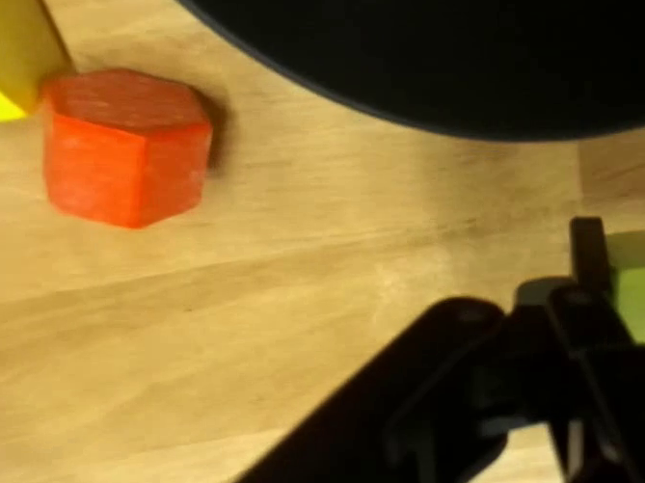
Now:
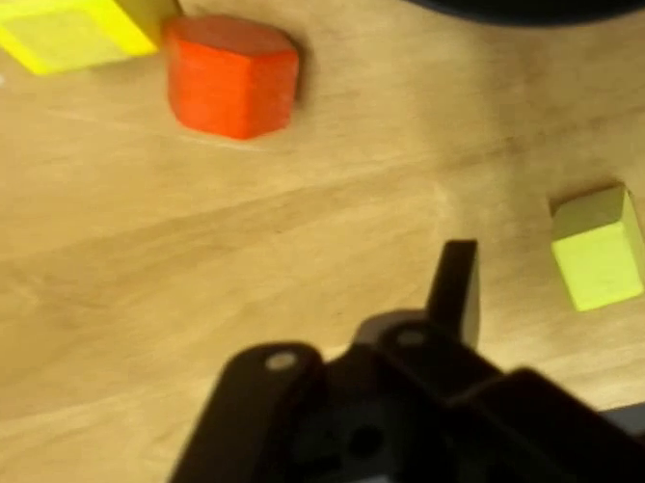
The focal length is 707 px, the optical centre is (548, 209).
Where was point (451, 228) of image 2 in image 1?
[396, 313]
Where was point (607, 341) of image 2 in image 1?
hidden
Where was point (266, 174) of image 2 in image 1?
[175, 248]
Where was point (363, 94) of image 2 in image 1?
[296, 164]
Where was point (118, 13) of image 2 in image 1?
out of view
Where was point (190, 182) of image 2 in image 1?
[81, 253]
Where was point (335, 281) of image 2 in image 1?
[257, 366]
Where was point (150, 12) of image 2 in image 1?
[20, 69]
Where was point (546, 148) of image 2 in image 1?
[511, 233]
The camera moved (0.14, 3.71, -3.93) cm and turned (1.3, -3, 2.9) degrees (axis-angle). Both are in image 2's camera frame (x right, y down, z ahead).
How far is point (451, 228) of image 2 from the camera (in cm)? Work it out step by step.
Match in image 1: (396, 313)
Lens distortion: small
Without the rotation = (396, 313) rotated by (-1.3, 3, -2.9) degrees = (440, 335)
Disparity in y = 335 - 228 = 107 px
Pixels from centre = 335 - 209 = 126 px
Depth = (focal length · move down - pixels from centre · move ahead) / disparity = (707 · 3.71 - 126 · (-3.93)) / 107 = (2622.97 - (-495.18)) / 107 = 3118.15 / 107 = 29.1 cm
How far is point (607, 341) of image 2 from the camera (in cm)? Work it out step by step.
Match in image 1: hidden, so can't triangulate
Depth by eye ≈ 32.2 cm
